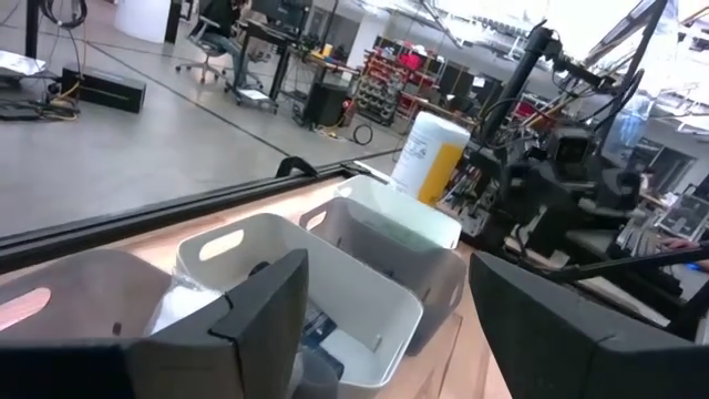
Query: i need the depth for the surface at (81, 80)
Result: about 2.71 meters
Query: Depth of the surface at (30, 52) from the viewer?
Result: about 2.73 meters
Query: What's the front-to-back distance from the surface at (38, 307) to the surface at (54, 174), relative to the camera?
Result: about 1.60 meters
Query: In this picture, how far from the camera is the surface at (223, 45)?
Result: about 3.97 meters
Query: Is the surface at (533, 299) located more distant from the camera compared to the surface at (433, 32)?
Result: nope
